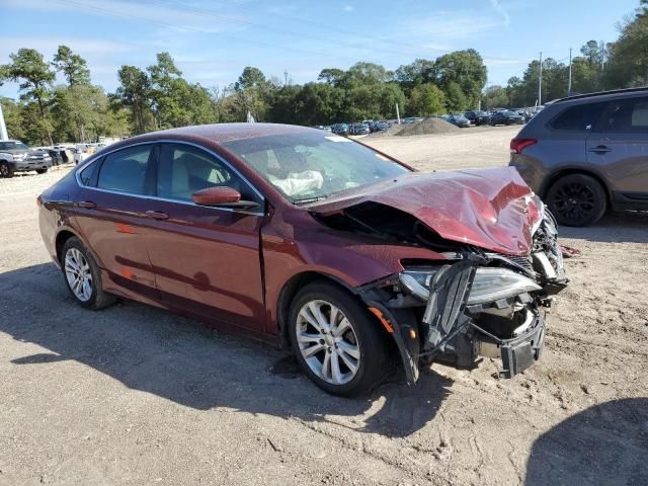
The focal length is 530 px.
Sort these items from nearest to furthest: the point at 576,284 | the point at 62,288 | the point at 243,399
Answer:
the point at 243,399 < the point at 576,284 < the point at 62,288

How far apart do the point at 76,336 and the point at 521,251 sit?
383 cm

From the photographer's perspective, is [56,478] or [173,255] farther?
[173,255]

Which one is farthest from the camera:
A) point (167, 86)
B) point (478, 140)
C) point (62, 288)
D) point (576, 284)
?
point (167, 86)

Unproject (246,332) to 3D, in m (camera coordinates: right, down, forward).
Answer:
(-0.57, 0.65, 3.87)

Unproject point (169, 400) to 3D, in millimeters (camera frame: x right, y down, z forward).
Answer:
(-1041, 1062, 3572)

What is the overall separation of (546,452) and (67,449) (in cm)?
272

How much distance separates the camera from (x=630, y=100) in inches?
270

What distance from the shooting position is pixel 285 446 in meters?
3.00

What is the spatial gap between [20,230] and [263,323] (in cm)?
854

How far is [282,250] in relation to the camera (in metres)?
3.45

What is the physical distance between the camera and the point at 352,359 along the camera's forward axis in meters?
3.27

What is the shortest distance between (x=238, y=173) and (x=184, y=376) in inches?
60.1

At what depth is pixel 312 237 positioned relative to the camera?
3340 millimetres

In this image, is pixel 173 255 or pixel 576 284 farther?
pixel 576 284

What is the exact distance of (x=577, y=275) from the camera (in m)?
5.27

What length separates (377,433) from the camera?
9.93 ft

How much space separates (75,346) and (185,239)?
1494mm

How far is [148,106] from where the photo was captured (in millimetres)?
75688

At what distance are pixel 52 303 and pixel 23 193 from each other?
1395 cm

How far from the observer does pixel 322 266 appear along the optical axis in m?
3.22

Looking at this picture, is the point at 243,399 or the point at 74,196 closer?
the point at 243,399

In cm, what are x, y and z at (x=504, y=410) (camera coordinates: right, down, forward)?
(107, 99, 314)
